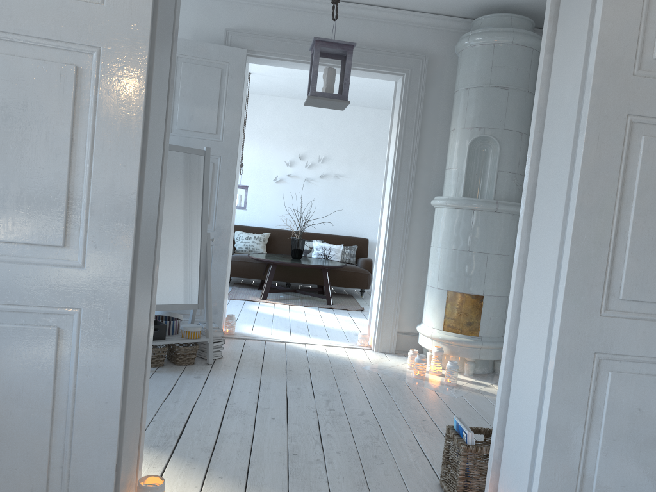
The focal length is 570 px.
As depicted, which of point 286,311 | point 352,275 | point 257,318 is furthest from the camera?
point 352,275

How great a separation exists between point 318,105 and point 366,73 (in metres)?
1.76

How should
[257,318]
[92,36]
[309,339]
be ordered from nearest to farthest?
[92,36] → [309,339] → [257,318]

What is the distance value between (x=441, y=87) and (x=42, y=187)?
383 cm

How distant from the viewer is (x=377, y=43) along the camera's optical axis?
15.3ft

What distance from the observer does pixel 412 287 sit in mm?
4857

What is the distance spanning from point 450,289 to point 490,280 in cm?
30

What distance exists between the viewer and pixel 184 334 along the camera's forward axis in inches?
152

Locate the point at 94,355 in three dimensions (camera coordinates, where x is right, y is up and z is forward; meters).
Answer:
(-0.66, -0.28, 1.61)

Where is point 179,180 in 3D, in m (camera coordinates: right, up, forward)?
(-1.01, 0.51, 3.86)

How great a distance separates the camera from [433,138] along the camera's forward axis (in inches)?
188

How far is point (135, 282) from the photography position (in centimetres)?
169

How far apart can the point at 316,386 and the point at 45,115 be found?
8.37 ft

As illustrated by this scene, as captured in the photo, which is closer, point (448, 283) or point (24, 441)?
point (24, 441)

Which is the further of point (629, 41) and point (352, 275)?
point (352, 275)

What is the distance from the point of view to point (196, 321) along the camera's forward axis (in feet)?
15.1

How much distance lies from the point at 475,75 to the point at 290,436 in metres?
2.99

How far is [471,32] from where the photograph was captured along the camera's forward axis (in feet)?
14.1

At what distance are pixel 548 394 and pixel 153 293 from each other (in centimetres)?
133

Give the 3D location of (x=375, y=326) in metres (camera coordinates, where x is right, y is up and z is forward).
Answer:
(0.41, -0.60, 4.84)

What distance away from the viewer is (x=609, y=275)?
171 cm

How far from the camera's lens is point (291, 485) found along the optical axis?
2297 millimetres

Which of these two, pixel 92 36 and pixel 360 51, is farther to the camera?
pixel 360 51
